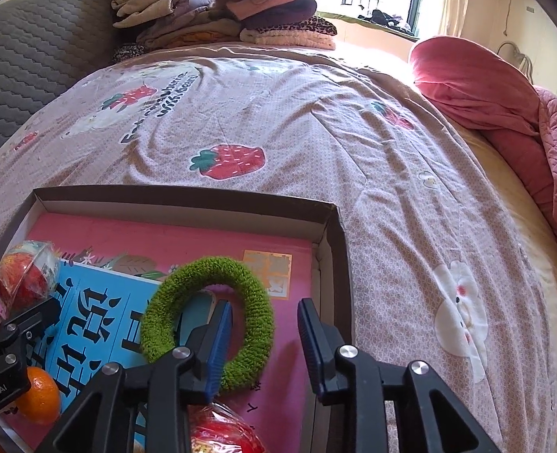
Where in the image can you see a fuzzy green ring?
(257, 323)

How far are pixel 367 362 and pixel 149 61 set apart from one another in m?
0.814

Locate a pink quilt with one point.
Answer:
[486,95]

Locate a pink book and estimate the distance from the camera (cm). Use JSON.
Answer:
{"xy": [151, 241], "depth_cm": 16.1}

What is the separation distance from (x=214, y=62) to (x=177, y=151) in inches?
13.73

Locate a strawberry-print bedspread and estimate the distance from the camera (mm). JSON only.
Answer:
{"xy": [309, 126], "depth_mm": 277}

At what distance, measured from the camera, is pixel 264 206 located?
16.4 centimetres

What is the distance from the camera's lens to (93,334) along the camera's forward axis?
0.111 meters

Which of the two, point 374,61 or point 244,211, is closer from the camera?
point 244,211

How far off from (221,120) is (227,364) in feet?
0.889

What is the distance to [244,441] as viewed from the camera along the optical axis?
0.210 ft

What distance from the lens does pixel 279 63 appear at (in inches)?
17.87

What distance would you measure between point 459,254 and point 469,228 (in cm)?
5.3

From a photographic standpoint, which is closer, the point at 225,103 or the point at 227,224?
the point at 227,224

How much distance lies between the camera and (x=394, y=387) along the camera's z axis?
0.205ft

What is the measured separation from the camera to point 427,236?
0.180 m

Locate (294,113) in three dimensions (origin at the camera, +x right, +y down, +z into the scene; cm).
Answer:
(2.2, -14.8, 29.2)

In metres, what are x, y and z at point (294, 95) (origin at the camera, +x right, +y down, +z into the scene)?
(0.027, -0.201, 0.332)

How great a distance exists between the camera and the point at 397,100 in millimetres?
385

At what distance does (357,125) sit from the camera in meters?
0.295
